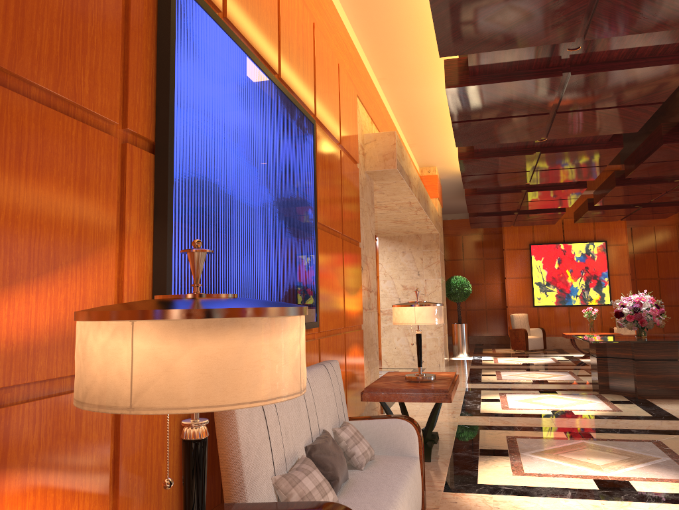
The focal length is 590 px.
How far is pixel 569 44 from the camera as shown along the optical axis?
4.86 meters

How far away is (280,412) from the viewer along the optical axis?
8.36ft

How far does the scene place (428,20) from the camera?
607 cm

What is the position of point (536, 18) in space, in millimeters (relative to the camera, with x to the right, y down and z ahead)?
(1416, -1524, 4218)

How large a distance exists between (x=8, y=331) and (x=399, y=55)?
6117mm

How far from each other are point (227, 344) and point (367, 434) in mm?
2833

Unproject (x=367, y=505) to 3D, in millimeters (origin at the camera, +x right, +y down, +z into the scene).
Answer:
(122, 1208, 2597)

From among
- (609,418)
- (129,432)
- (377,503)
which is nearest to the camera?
(129,432)

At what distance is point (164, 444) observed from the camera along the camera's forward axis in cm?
214

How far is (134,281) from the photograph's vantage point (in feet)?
6.59

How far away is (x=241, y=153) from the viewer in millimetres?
2852

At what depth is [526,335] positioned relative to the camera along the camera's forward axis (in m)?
15.1

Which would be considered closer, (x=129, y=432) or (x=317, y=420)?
(x=129, y=432)

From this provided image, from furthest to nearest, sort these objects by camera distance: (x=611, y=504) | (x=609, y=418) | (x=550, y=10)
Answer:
(x=609, y=418) > (x=550, y=10) > (x=611, y=504)

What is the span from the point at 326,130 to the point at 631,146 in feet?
28.2

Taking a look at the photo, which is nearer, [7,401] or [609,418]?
[7,401]

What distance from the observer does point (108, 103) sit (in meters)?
1.92

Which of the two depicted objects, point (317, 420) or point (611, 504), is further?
point (611, 504)

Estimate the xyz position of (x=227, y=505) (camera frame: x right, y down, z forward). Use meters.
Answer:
(-0.40, 0.99, 2.11)

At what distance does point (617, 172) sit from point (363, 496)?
9.49 m

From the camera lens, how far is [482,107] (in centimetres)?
611

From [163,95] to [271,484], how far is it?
155 cm

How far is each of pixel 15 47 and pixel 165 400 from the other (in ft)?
3.62
